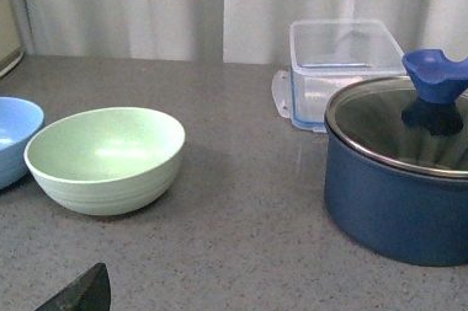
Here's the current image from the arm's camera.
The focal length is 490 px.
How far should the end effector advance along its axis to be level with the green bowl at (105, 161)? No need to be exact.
344 mm.
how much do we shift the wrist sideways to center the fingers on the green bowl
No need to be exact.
Left: 165 mm.
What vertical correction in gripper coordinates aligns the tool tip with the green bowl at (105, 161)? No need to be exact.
Down: 167 mm.
